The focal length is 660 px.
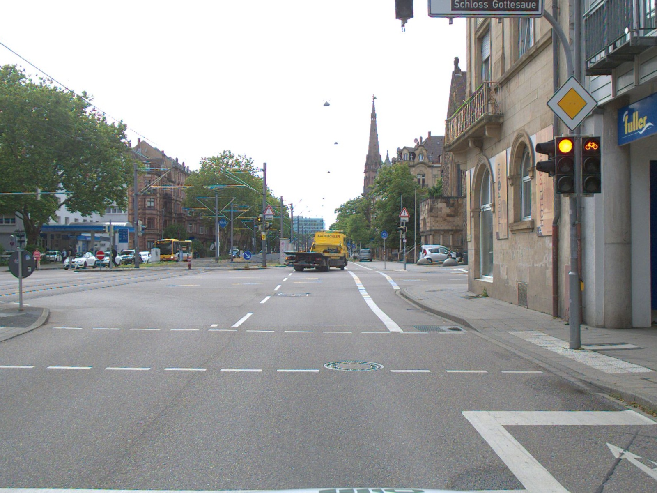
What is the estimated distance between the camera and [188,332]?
38.4ft

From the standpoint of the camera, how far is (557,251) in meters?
13.5

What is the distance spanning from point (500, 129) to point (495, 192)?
66.6 inches

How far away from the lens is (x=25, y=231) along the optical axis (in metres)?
76.1

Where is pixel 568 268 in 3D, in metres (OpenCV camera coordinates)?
(4.76, 0.41, 13.08)

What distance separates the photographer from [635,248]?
12.2 m

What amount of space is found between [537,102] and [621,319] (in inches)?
204

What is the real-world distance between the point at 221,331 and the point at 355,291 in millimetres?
12495

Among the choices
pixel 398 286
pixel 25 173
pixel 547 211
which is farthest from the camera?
pixel 25 173

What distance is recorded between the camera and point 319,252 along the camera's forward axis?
41.6 meters

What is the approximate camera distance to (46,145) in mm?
71357

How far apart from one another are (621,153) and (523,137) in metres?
4.02

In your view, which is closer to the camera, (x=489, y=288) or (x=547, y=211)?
(x=547, y=211)

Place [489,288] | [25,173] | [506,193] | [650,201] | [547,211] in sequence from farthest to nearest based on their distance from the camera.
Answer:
[25,173], [489,288], [506,193], [547,211], [650,201]

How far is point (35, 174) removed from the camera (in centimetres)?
6841

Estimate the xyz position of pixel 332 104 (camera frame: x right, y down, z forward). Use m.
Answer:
(0.25, -7.58, 37.00)

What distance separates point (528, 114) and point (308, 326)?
7203 mm

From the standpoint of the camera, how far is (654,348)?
31.7ft

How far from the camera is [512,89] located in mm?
16777

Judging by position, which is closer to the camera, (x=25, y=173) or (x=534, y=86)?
(x=534, y=86)

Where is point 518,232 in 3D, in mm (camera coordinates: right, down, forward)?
(4701, -336, 16388)

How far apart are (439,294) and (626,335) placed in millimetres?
10392

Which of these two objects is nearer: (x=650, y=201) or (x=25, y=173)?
(x=650, y=201)
